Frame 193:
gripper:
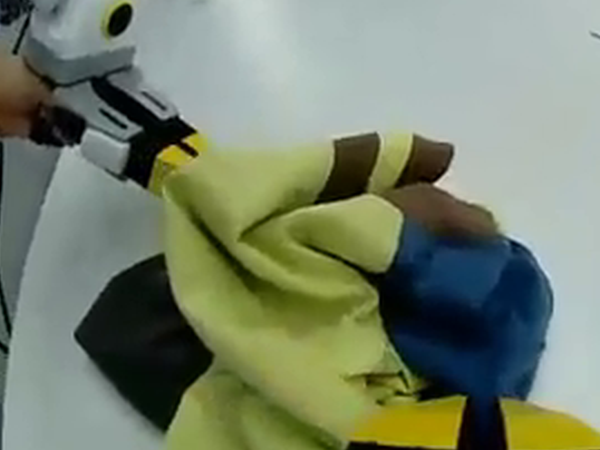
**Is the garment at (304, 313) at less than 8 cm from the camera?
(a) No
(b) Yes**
a

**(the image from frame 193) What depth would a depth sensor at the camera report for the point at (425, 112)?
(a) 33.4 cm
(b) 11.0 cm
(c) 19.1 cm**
a

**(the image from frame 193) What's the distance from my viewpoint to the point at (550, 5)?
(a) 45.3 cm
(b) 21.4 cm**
a

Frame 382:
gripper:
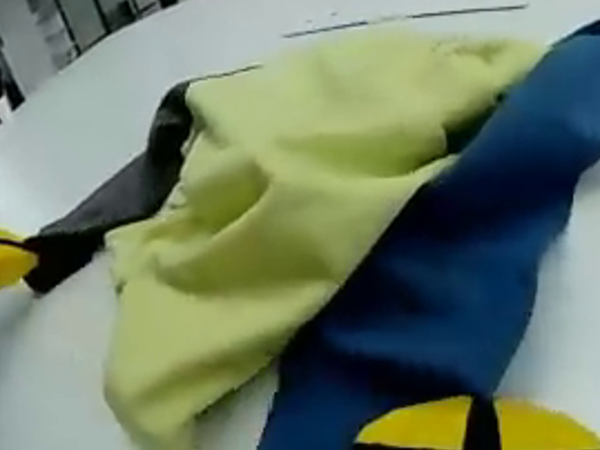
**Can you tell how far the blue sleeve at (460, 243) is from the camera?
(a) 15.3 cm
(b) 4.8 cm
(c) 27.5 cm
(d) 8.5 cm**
a

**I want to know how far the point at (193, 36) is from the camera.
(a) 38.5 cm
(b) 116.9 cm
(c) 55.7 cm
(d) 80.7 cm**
d

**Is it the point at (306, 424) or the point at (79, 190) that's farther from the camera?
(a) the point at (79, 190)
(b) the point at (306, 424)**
a

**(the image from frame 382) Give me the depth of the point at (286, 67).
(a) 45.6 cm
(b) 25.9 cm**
b

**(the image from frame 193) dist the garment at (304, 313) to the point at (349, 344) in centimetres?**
1.6 cm

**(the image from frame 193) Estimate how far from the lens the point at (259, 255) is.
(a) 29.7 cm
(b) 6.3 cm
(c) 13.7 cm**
c

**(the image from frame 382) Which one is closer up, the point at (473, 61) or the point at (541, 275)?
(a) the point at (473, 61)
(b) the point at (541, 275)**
b

